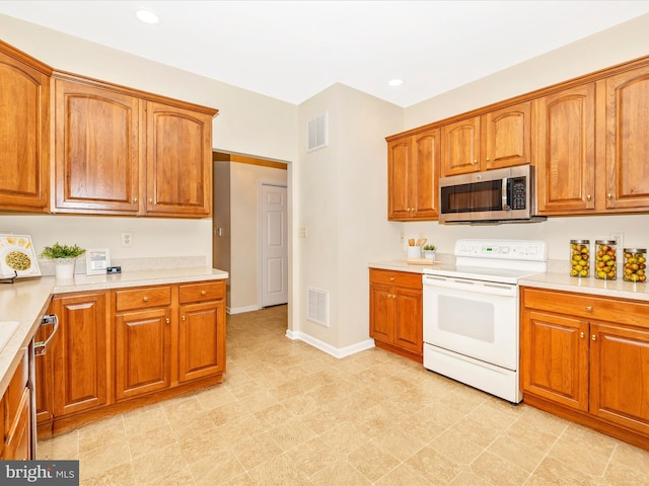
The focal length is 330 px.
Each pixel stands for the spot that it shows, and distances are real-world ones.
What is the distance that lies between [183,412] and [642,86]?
3.73m

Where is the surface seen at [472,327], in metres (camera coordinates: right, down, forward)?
(1.18, 0.68, 2.67)

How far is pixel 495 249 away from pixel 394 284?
38.3 inches

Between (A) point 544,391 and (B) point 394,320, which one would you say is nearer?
(A) point 544,391

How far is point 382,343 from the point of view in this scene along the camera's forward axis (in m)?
3.59

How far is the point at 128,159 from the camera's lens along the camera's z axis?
2.47 meters

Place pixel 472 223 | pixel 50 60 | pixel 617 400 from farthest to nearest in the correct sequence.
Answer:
pixel 472 223
pixel 50 60
pixel 617 400

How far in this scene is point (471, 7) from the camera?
2.25 m

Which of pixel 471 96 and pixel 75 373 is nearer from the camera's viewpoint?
pixel 75 373

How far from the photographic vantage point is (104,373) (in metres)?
2.21

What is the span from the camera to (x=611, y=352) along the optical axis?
6.61 feet

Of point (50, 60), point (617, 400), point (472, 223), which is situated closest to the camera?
point (617, 400)

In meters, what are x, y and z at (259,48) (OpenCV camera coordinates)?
(-0.54, -1.61, 2.75)

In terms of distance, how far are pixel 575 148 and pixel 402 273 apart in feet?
5.54

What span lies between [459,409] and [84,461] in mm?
2353

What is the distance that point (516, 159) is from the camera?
2736mm

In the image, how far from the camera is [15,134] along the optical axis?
78.6 inches

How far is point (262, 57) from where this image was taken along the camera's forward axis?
9.46ft

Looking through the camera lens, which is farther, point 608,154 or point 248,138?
point 248,138

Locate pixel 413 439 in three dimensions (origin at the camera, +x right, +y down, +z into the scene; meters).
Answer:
(0.54, 1.21, 2.04)

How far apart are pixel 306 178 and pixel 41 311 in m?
2.73

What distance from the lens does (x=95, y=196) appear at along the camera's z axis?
92.9 inches

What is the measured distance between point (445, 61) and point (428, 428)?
2.96 m
